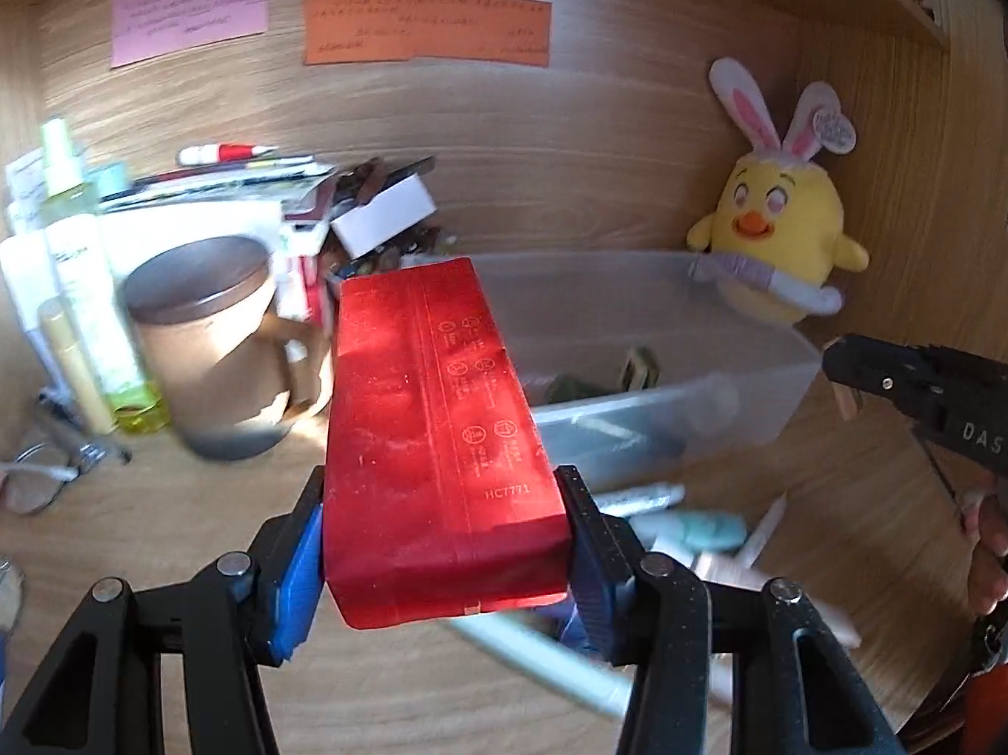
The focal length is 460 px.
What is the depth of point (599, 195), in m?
0.421
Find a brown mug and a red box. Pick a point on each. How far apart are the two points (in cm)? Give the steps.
Brown mug: at (235, 368), depth ≈ 21.7 cm
Red box: at (445, 516), depth ≈ 9.3 cm
Offset in the image plane ≈ 11.3 cm
Depth offset = 21.7 - 9.3 = 12.4 cm
Straight-line distance = √(offset in the image plane² + depth offset²) = √(11.3² + 12.4²) = 16.8 cm
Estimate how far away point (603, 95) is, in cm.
35.7
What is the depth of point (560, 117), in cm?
36.8
